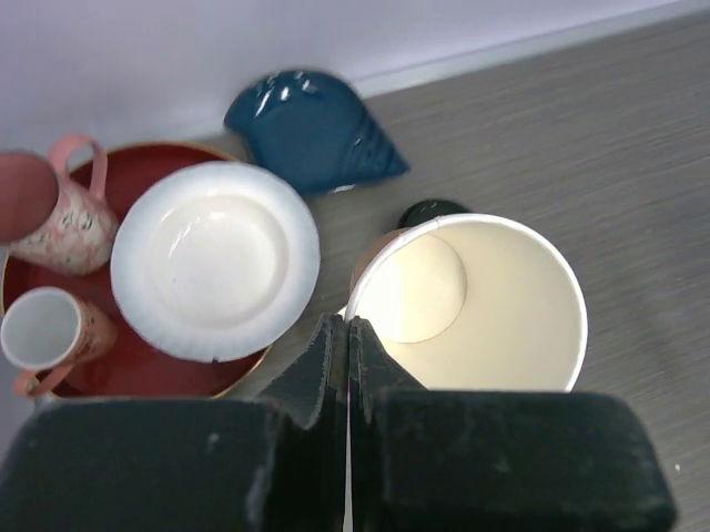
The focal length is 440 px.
If I drew a straight line from the spot at (195, 102) to the spot at (275, 24), how long would it be, in inches? Tell me briefly.
The spot at (195, 102) and the spot at (275, 24) sit about 5.5 in from each other.
If I drew a straight line from the spot at (79, 101) to the spot at (345, 132), how long would it be, in inches? Tell me briefly.
The spot at (79, 101) and the spot at (345, 132) sit about 11.4 in from each other.
If I drew a straight line from the spot at (396, 262) to the spot at (478, 19), how long would it be, in inches? Tell me briefly.
The spot at (396, 262) and the spot at (478, 19) sit about 18.3 in from each other.
Is the spot at (396, 262) nearer to the point the photo was taken from than the spot at (195, 102)?
yes
